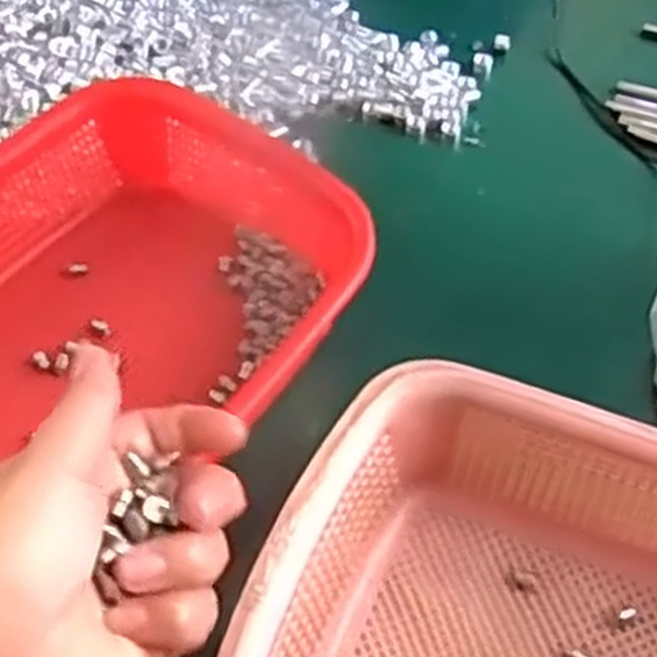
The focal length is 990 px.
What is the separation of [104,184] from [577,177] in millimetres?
285

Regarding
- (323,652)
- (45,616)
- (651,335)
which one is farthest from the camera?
(651,335)

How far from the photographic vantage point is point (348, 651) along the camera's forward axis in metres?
0.44

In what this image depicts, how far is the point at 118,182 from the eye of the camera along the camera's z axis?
1.919ft

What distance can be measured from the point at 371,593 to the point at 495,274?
0.21 m

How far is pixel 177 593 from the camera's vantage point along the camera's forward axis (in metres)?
0.34

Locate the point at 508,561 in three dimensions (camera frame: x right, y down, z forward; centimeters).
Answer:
(8.2, 10.5, 46.7)

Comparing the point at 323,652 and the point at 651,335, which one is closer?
the point at 323,652

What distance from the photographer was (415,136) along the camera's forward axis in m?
0.64

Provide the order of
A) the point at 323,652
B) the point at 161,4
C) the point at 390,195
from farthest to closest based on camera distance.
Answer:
the point at 161,4 → the point at 390,195 → the point at 323,652

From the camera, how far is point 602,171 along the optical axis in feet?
1.98

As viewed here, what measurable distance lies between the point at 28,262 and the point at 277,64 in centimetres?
21.8

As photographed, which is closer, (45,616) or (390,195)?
(45,616)

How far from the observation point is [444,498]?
0.48 meters

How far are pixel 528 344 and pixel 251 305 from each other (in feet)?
0.51

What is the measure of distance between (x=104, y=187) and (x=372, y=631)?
0.953ft

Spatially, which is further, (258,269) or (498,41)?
(498,41)

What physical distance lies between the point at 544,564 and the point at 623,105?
0.32m

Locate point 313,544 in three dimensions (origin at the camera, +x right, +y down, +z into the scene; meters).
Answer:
(-0.006, 0.086, 0.408)

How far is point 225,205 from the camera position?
0.58 m

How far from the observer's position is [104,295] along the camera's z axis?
1.823 feet

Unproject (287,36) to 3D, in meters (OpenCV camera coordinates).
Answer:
(-0.028, -0.202, 0.673)

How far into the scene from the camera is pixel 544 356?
0.55 meters
